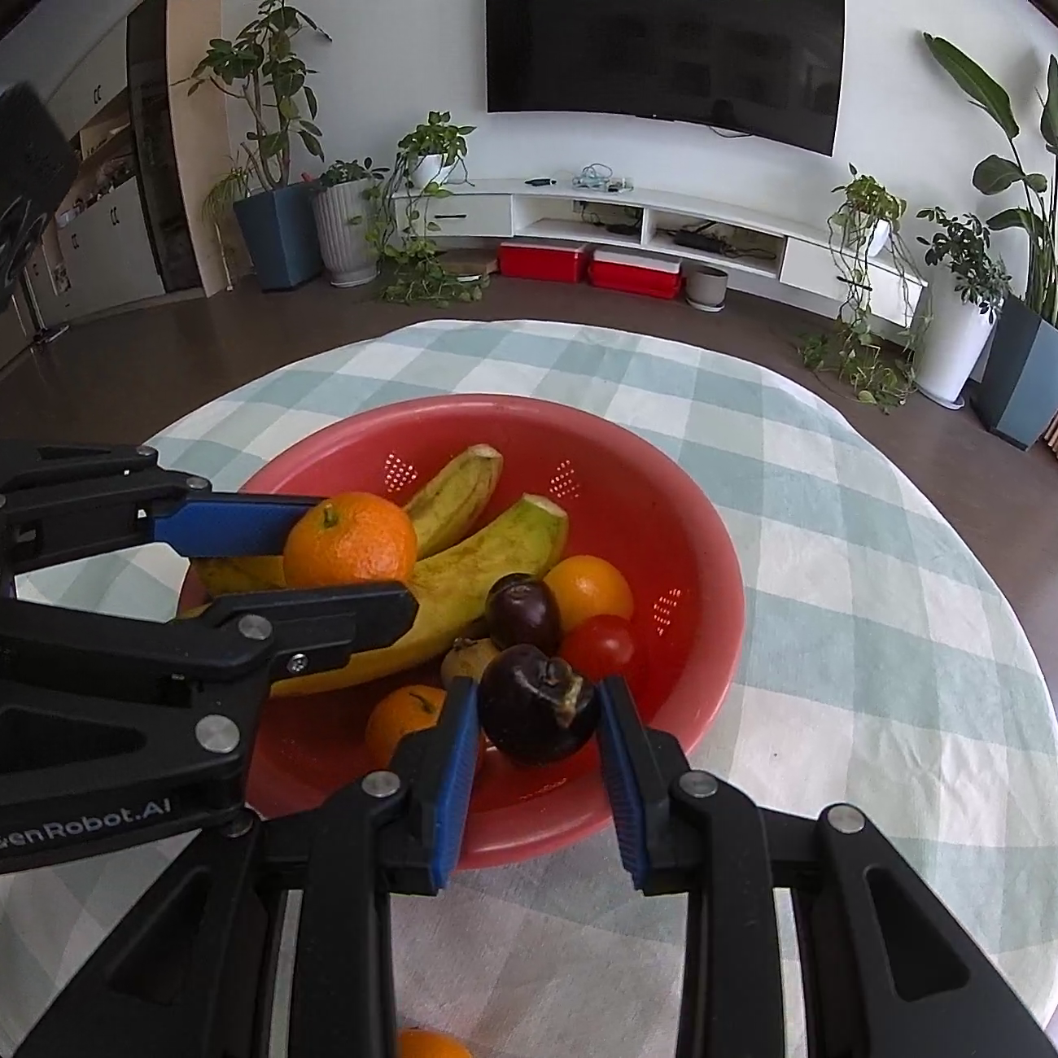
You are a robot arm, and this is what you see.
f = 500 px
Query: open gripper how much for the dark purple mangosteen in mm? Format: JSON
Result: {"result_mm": 29}
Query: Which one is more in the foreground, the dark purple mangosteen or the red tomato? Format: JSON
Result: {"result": "dark purple mangosteen"}
